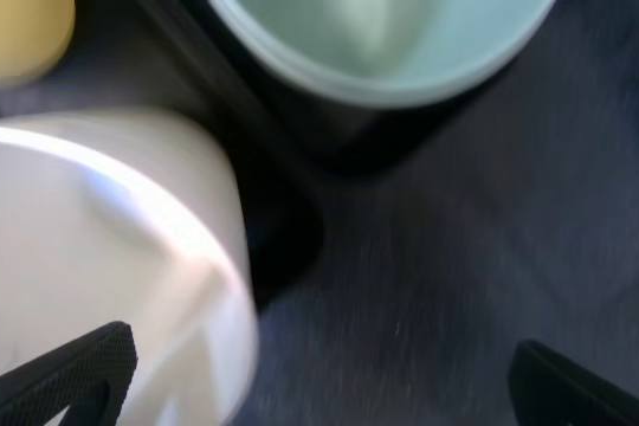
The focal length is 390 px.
**Question:** Please estimate the fingertips' distance from the pale green cup seen at (382, 37). Reply in plain English.
**Answer:** 4.7 in.

**Question:** Euclidean distance, fingertips → the cream cup seen at (88, 238)? Reply in plain English.
**Answer:** Approximately 4.1 in.

